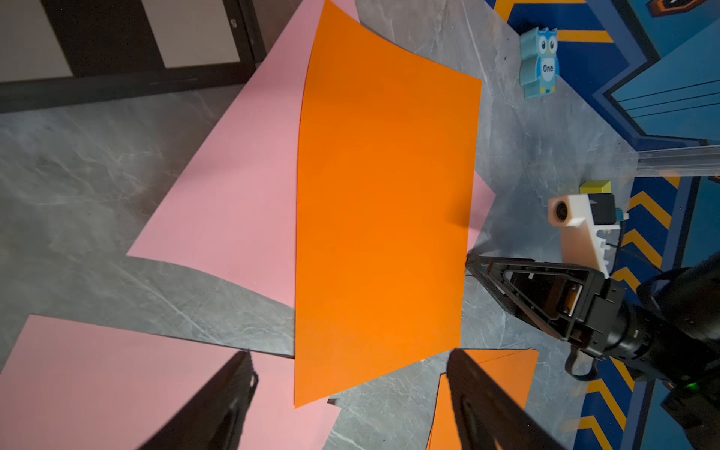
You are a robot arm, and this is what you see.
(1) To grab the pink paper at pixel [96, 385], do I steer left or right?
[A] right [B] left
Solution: [B]
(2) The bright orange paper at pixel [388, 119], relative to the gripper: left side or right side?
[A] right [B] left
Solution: [A]
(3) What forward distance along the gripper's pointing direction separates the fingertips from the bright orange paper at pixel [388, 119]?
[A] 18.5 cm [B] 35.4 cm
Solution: [A]
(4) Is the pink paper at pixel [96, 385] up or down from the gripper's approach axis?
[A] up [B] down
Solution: [B]
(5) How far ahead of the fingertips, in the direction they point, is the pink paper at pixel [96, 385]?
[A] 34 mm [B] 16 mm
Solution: [A]
